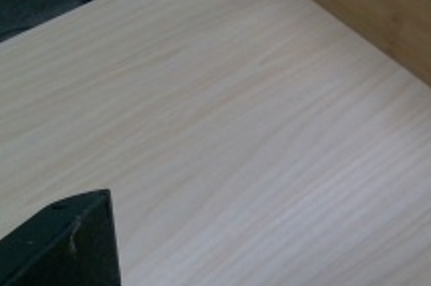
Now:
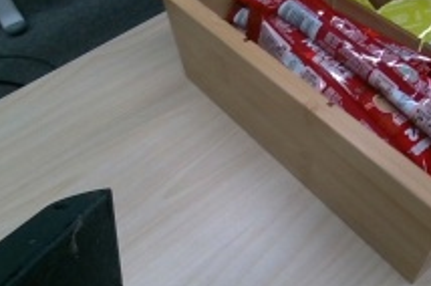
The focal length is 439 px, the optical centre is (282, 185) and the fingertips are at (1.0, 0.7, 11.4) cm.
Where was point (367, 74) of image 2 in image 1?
out of view
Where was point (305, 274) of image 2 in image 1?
[389, 124]
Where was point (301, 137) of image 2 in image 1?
out of view
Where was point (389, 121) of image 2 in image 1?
out of view
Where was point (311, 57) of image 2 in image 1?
out of view
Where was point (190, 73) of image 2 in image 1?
out of view
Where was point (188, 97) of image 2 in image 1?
out of view
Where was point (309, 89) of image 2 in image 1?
out of view
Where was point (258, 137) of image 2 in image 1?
[347, 18]
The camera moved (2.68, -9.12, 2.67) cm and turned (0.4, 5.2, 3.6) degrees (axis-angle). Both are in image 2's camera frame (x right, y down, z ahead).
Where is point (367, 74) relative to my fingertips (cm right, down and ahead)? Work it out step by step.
Same point in image 1: out of view, so can't triangulate
Depth by eye ≈ 23.6 cm
Right of the camera = (x − centre x) × depth ÷ focal length = (367 − 282) × 23.6 ÷ 439 = 4.6 cm
Down from the camera = (y − centre y) × depth ÷ focal length = (74 − 185) × 23.6 ÷ 439 = -6.0 cm
Offset = (right, down, depth) − fingertips = (4.6, -6.0, 23.6) − (1.0, 0.7, 11.4) = (3.6, -6.7, 12.2) cm
Is that point where the fingertips would close? no
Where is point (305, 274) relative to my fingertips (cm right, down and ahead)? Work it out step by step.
Same point in image 1: (389, 124)
Lens distortion: small
Corrected for the turn = (389, 124) rotated by (-0.4, -5.2, -3.6) degrees = (344, 123)
Disparity in y = 123 − 274 = -151 px
Pixels from centre = 123 − 185 = -62 px
Depth = (focal length × move down − pixels from centre × move ahead) ÷ disparity = (439 × (-9.12) − (-62) × 2.67) ÷ (-151) = (-4003.68 − (-165.54)) ÷ (-151) = -3838.14 ÷ (-151) = 25.4 cm
Right of the camera = (x − centre x) × depth ÷ focal length = (305 − 282) × 25.4 ÷ 439 = 1.3 cm
Down from the camera = (y − centre y) × depth ÷ focal length = (274 − 185) × 25.4 ÷ 439 = 5.1 cm
Offset = (right, down, depth) − fingertips = (1.3, 5.1, 25.4) − (1.0, 0.7, 11.4) = (0.3, 4.4, 14.0) cm
Is that point where the fingertips would close? no
